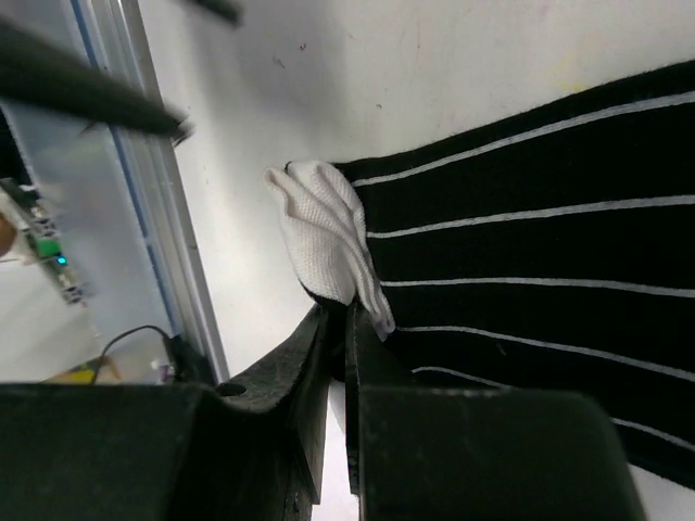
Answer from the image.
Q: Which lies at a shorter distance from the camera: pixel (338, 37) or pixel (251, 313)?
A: pixel (338, 37)
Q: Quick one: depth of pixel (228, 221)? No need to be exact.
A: 0.22 m
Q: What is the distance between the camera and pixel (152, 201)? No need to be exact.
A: 0.29 m
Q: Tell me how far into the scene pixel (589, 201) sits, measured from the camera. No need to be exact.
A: 0.08 m
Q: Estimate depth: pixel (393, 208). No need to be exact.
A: 0.12 m
